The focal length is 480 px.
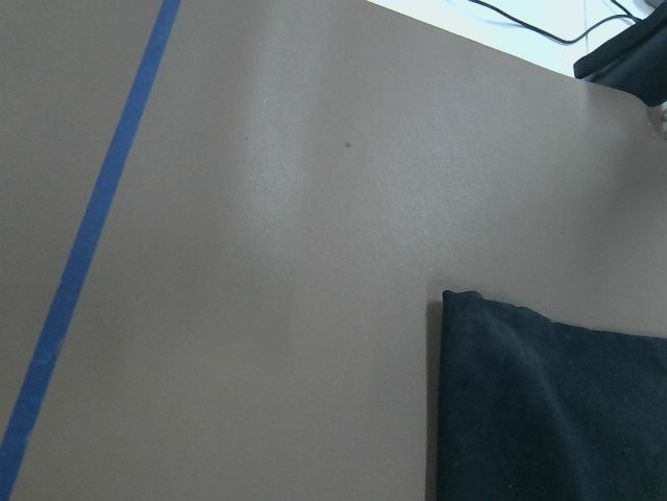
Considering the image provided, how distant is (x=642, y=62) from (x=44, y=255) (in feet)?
1.458

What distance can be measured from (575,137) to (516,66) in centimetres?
6.8

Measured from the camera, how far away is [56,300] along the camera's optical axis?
222mm

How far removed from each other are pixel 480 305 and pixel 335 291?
8.3cm

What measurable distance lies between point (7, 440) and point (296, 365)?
0.127 metres

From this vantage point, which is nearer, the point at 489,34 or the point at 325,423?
the point at 325,423

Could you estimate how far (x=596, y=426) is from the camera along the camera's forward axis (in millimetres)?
279

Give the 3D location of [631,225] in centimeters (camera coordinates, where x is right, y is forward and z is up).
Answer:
(21.2, 34.5, 2.0)

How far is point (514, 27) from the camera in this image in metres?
0.534

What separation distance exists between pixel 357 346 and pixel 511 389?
87 mm

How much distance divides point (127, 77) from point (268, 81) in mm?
79

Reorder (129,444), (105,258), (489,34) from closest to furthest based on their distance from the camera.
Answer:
1. (129,444)
2. (105,258)
3. (489,34)

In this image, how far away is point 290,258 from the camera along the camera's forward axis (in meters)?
0.262

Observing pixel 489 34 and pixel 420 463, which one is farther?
pixel 489 34

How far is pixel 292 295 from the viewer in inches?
10.10

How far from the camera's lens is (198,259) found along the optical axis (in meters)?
0.248

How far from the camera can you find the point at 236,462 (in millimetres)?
224

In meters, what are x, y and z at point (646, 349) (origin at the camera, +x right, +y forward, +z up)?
(0.202, 0.312, -0.062)

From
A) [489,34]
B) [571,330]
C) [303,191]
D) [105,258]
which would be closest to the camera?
[105,258]

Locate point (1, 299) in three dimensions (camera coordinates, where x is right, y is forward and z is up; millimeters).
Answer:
(-149, 216, -20)

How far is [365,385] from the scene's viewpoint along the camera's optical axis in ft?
0.834

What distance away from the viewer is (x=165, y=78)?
10.73 inches

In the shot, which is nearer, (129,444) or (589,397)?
(129,444)
